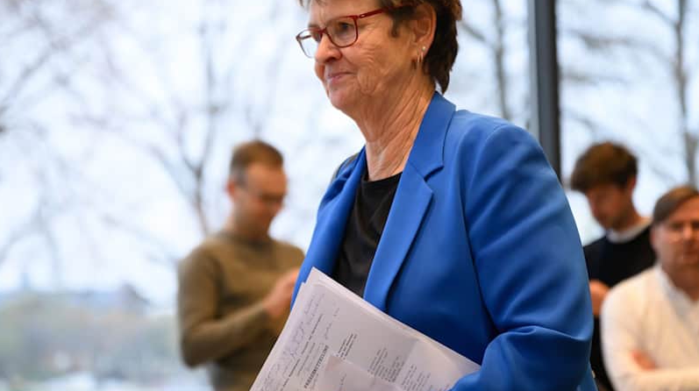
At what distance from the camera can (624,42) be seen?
10.4 metres

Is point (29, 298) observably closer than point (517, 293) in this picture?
No

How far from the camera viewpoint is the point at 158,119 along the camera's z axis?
790 cm

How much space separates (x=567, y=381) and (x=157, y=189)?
17.3ft

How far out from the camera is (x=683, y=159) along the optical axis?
10.9m

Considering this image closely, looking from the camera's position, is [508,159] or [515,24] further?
[515,24]

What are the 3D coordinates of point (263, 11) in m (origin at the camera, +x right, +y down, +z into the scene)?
(-0.36, -0.76, 8.34)

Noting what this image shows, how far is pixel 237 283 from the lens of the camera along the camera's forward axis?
7.05 meters

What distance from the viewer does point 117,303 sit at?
7736mm

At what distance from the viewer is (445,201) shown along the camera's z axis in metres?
2.93

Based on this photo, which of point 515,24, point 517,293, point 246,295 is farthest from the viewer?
point 515,24

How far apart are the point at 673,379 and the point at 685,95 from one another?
185 inches

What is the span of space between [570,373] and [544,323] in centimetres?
9

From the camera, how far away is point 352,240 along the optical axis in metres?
3.33

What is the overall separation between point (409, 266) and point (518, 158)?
0.74ft

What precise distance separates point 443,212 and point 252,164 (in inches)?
174

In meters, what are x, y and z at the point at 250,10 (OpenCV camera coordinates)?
(-0.41, -0.76, 8.28)

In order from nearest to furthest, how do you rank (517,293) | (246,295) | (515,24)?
(517,293) < (246,295) < (515,24)

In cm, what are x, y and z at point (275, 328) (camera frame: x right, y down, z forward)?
(-25, 45, 680)

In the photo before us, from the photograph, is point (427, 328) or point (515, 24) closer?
point (427, 328)

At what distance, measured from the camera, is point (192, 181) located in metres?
8.00

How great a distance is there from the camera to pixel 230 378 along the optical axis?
685 centimetres

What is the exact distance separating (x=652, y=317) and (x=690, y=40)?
4588 mm
